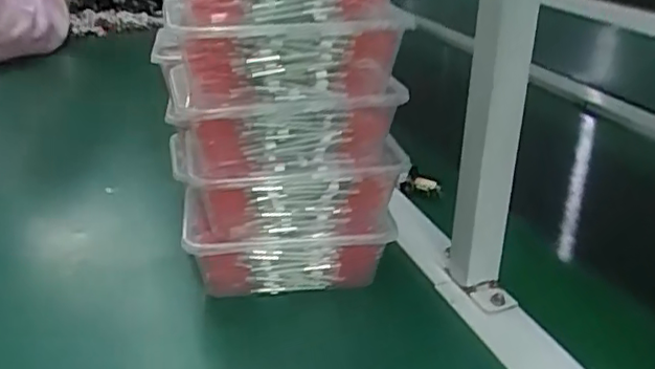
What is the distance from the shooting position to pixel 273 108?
448mm

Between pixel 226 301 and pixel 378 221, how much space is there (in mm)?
137

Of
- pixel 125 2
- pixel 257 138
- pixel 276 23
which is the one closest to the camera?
pixel 276 23

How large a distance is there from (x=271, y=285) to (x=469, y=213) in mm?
166

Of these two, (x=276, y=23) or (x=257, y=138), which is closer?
(x=276, y=23)

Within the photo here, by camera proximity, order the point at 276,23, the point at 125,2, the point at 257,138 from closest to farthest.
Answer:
the point at 276,23
the point at 257,138
the point at 125,2

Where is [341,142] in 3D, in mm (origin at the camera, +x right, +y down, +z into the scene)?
(10, -31, 478)

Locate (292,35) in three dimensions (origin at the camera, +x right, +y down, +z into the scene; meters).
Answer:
(-0.023, -0.096, 0.416)

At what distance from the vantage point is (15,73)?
1050 millimetres

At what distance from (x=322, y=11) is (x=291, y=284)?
21.2 cm

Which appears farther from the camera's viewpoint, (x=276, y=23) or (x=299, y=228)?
(x=299, y=228)

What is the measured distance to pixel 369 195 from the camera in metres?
0.50

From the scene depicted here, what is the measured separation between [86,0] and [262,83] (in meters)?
1.18

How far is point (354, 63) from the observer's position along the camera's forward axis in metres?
0.45

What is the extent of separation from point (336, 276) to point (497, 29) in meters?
0.22

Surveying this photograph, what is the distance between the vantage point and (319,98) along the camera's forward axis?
453 millimetres

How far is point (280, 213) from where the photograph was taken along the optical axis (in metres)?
0.49

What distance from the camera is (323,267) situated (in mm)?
510

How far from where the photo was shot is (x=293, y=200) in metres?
0.48

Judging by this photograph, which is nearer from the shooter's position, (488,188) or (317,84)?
(317,84)

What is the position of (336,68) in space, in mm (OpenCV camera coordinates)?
(6, -80, 446)

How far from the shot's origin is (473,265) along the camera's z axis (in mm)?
518

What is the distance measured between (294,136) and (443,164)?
0.32 m
